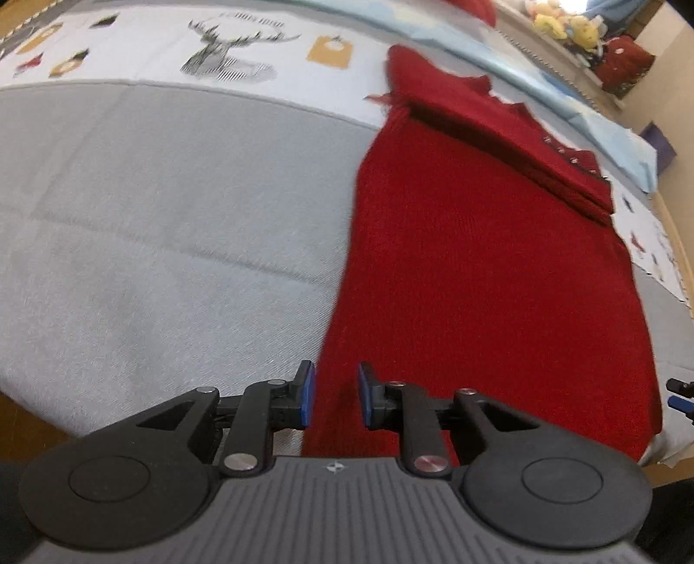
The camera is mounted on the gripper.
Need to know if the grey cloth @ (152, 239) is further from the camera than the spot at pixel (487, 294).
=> no
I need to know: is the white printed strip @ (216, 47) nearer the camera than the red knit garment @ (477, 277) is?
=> no
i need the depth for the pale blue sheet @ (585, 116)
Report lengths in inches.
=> 24.5 in
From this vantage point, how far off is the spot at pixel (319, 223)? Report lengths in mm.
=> 253 mm
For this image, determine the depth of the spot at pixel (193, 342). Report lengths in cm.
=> 18.9 cm
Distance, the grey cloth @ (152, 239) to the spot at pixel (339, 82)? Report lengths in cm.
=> 30.8 cm
